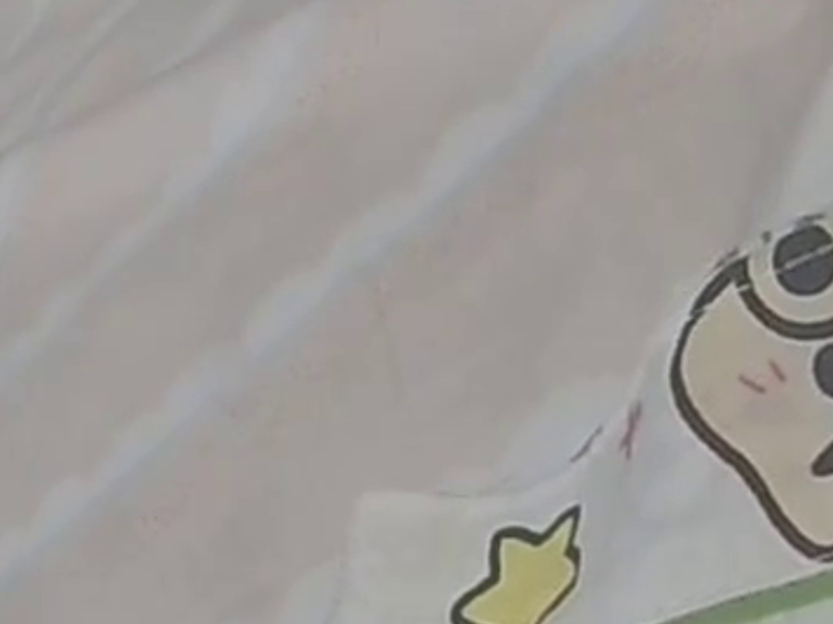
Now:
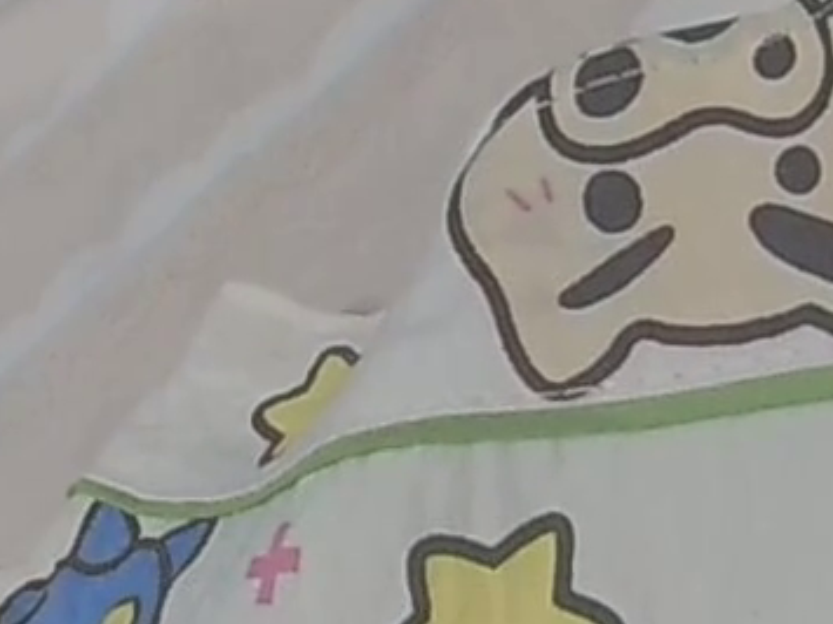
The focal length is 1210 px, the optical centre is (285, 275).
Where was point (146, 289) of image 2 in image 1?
[276, 392]
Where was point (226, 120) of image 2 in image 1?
[343, 229]
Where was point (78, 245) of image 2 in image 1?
[201, 346]
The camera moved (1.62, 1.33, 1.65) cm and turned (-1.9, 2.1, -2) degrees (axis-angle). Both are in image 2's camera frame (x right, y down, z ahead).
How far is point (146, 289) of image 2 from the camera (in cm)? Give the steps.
In image 1: (276, 392)
Lens distortion: small
With the camera's turn undone = (276, 392) rotated by (1.9, -2.1, 2) degrees = (228, 351)
Disparity in x = 228 − 146 = 82 px
Pixels from centre = 228 − 285 = -57 px
Depth = (focal length × move right − pixels from centre × move ahead) / disparity = (1210 × 1.62 − (-57) × 1.65) / 82 = (1960.2 − (-94.05)) / 82 = 2054.25 / 82 = 25.1 cm
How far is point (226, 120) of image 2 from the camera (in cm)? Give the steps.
In image 1: (343, 229)
Lens distortion: small
With the camera's turn undone = (343, 229) rotated by (1.9, -2.1, 2) degrees = (301, 190)
Disparity in x = 301 − 226 = 75 px
Pixels from centre = 301 − 285 = 16 px
Depth = (focal length × move right − pixels from centre × move ahead) / disparity = (1210 × 1.62 − 16 × 1.65) / 75 = (1960.2 − 26.4) / 75 = 1933.8 / 75 = 25.8 cm
